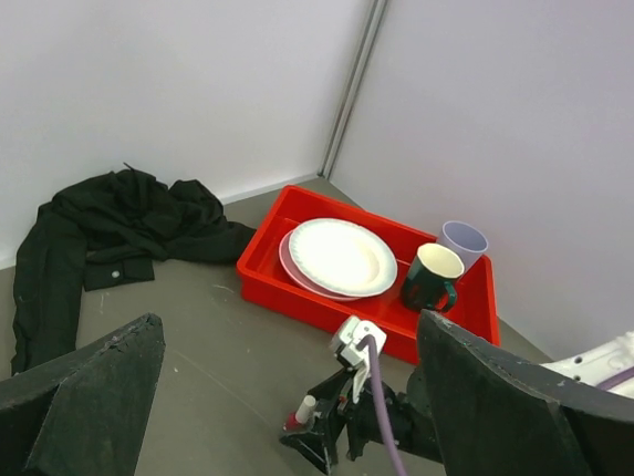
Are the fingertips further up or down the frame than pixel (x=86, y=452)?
up
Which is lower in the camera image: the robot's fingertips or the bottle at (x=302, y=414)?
the bottle at (x=302, y=414)
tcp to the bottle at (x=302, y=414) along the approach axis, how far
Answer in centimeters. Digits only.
12.2
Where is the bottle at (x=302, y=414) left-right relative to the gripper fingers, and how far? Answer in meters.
right 0.019
